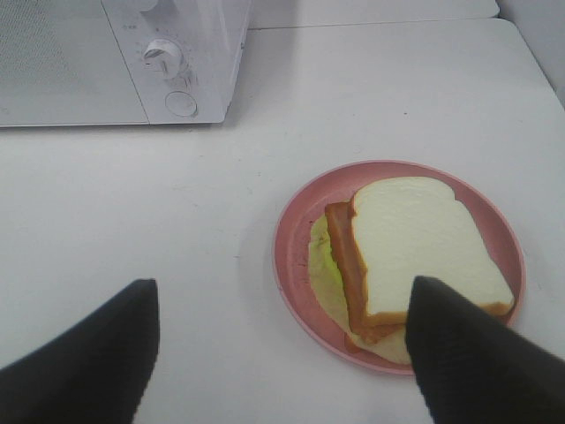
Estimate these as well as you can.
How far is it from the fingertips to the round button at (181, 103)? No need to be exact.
Close to 43 centimetres.

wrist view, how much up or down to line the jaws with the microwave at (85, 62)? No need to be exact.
You need 3 centimetres up.

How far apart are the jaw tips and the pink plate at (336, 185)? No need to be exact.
Distance is 34 centimetres.

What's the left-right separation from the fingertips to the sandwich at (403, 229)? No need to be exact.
Looks like 10 centimetres right.

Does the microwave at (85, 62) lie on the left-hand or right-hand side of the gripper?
My answer: left.

